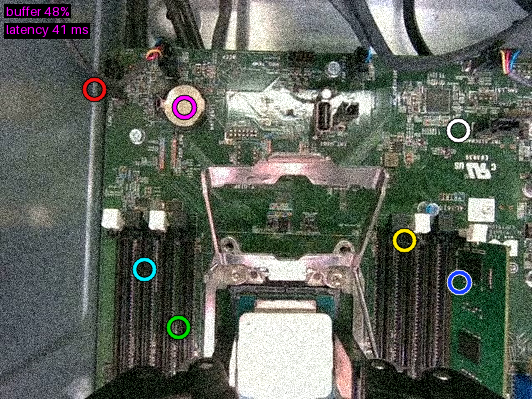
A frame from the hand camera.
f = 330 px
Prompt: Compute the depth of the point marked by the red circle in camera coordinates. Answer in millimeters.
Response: 154 mm

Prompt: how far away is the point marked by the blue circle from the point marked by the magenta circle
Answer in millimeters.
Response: 150 mm

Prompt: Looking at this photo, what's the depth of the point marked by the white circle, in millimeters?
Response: 159 mm

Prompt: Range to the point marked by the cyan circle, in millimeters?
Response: 157 mm

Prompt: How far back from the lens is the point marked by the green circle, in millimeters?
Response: 157 mm

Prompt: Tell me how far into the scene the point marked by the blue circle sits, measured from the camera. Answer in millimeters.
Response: 147 mm

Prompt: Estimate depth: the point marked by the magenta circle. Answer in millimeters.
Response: 156 mm

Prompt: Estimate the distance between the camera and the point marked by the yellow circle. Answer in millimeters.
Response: 152 mm

